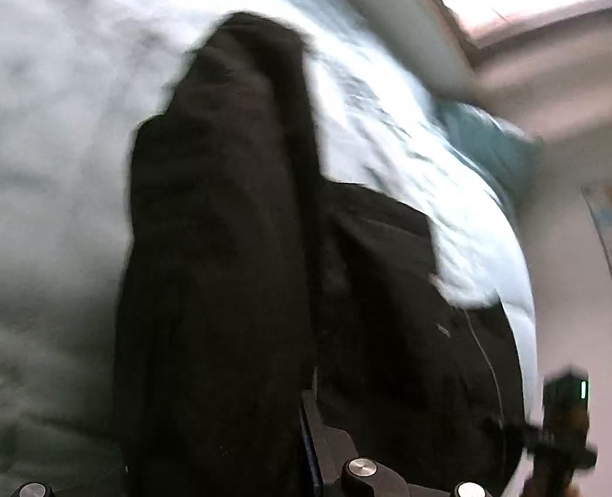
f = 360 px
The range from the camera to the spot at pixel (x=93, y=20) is 9 in.
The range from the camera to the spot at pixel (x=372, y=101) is 26 in.
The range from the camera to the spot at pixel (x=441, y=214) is 29 in.
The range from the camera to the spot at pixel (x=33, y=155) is 6 in.
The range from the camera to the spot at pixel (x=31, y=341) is 5 in.
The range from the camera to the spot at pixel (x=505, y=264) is 32 in.
